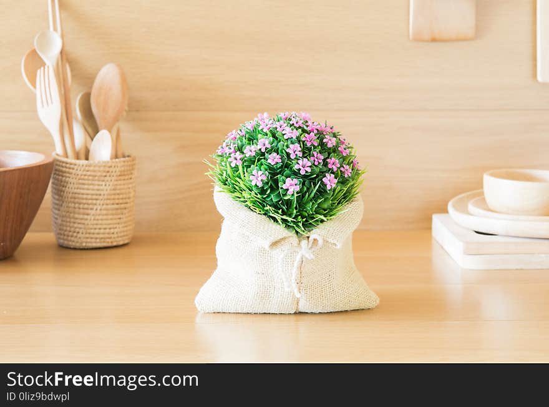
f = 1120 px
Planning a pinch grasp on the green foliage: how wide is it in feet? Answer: 0.6
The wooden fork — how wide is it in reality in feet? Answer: 0.1
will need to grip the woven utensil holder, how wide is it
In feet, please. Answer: 0.4
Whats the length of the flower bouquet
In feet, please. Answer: 0.7
